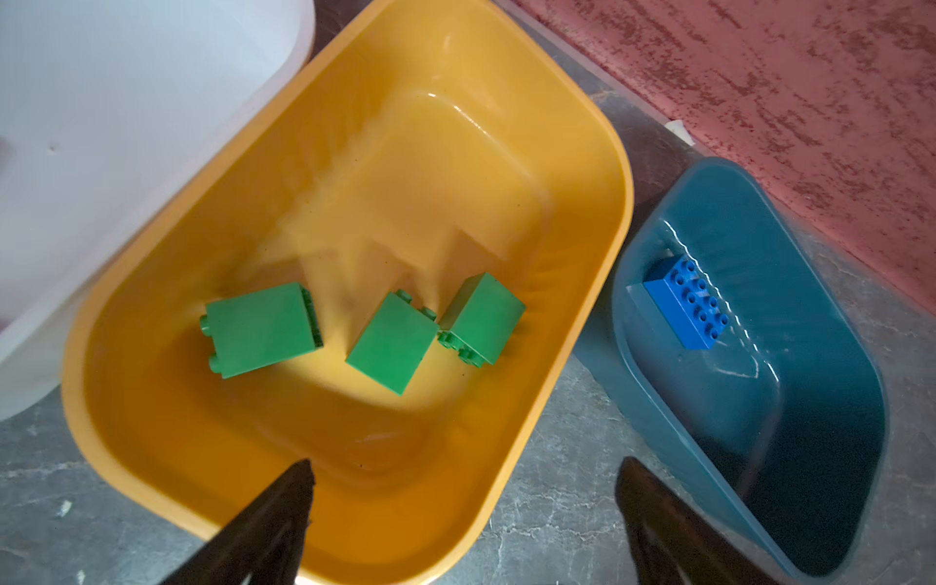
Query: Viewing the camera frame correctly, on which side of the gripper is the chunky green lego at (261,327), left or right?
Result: Left.
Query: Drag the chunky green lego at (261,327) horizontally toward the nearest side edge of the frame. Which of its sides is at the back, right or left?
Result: Right.
